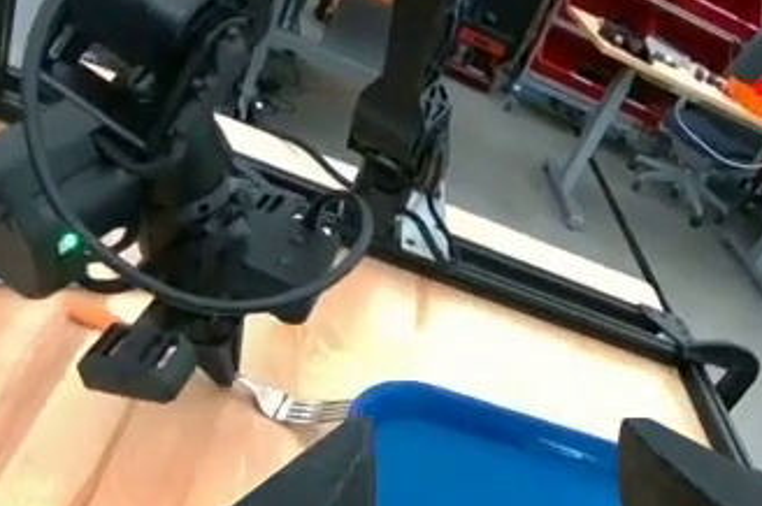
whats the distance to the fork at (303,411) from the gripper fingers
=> Distance from the claw tips to the fork at (303,411) is estimated at 40.6 cm.
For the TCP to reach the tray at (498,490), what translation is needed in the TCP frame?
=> To touch the tray at (498,490), the robot must shift its gripper 4.2 cm right, 23.9 cm down and 35.0 cm forward.
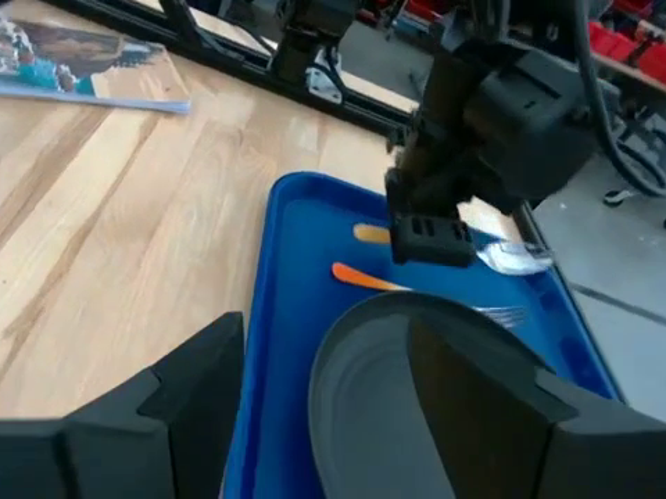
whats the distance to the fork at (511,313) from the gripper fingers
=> Distance from the claw tips to the fork at (511,313) is estimated at 42.8 cm.
